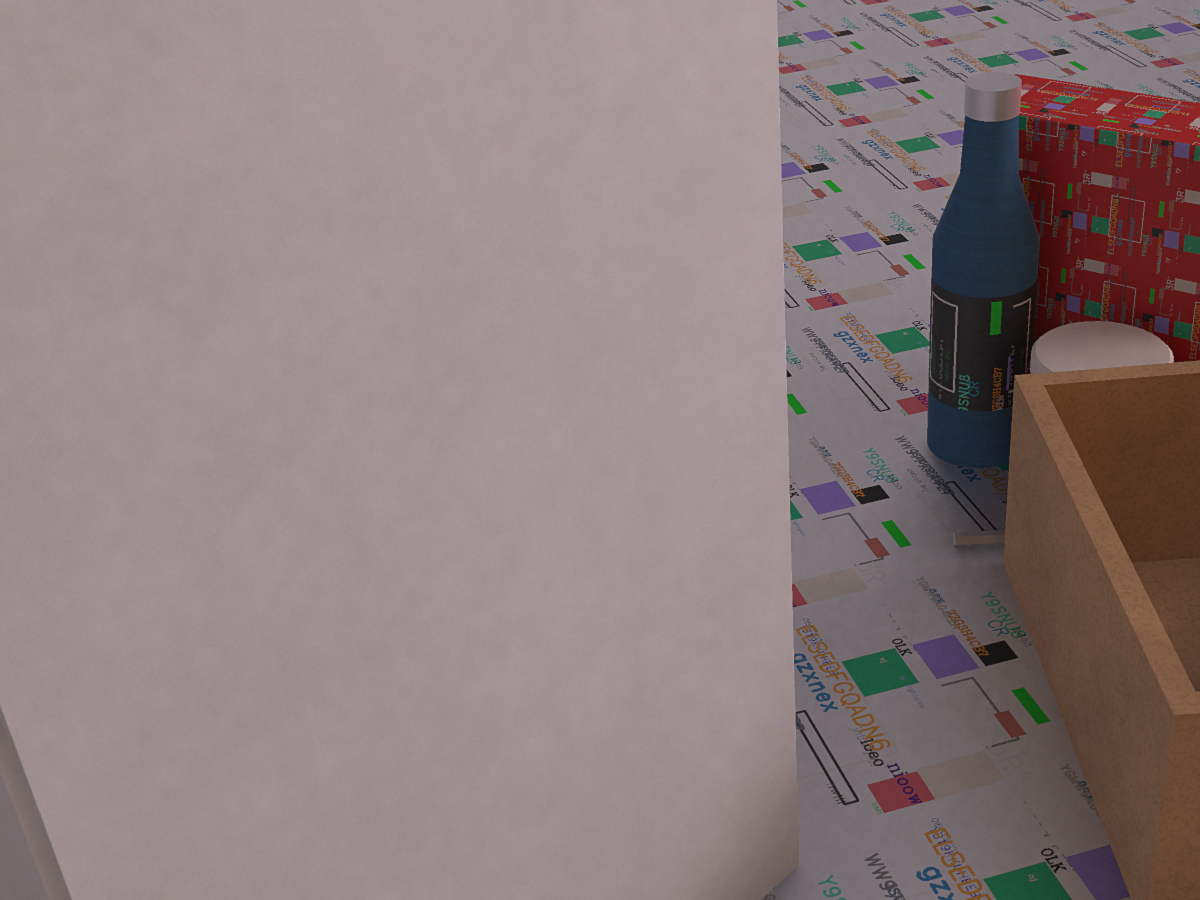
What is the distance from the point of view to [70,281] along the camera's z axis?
14.56 inches

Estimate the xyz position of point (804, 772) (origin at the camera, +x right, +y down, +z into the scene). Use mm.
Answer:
(97, 154, 772)

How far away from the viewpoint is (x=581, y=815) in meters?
0.588

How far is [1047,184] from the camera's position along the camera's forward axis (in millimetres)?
924

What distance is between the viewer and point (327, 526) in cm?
45.2

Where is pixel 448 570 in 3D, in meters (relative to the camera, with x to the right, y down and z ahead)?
(-0.046, 0.037, 0.493)

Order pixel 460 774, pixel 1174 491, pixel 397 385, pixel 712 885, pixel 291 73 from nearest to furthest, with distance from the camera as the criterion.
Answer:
pixel 291 73 < pixel 397 385 < pixel 460 774 < pixel 712 885 < pixel 1174 491

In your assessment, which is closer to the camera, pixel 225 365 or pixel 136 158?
pixel 136 158

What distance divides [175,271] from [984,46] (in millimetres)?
1355

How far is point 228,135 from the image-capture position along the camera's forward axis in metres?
0.387

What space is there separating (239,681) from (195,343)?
0.333ft

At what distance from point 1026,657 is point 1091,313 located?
23.0 cm

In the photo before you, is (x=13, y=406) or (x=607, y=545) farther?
(x=607, y=545)

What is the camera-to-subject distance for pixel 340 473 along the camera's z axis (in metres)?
0.449

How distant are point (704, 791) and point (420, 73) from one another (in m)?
0.334

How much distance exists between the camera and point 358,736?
0.489 metres

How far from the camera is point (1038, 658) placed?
0.827m
